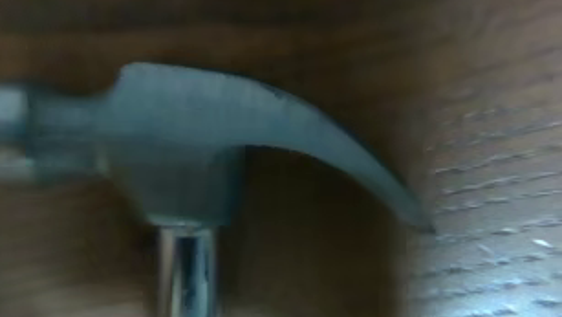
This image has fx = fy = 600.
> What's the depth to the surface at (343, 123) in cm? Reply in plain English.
It's about 9.4 cm away.
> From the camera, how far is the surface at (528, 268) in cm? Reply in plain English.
The surface at (528, 268) sits about 9.9 cm away.
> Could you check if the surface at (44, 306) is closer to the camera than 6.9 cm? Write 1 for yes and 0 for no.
0
